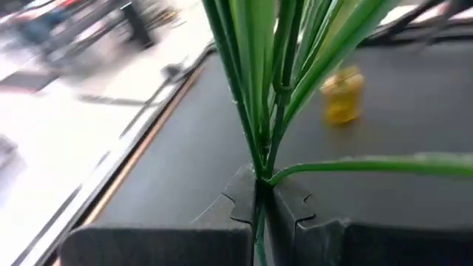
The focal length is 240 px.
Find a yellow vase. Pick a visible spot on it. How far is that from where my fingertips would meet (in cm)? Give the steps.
Where the fingertips would meet: at (260, 177), depth ≈ 11.0 cm
Yellow vase: at (342, 87), depth ≈ 40.8 cm
Ahead = object depth - fingertip depth = 40.8 - 11.0 = 29.8 cm
Right of the fingertips ≈ 16.8 cm
Down from the fingertips ≈ -10.1 cm
Distance = √(ahead² + right² + down²) = √(29.8² + 16.8² + (-10.1)²) = 35.7 cm
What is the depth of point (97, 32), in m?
3.563
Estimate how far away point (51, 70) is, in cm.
351.5
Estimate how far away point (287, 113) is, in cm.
8.8
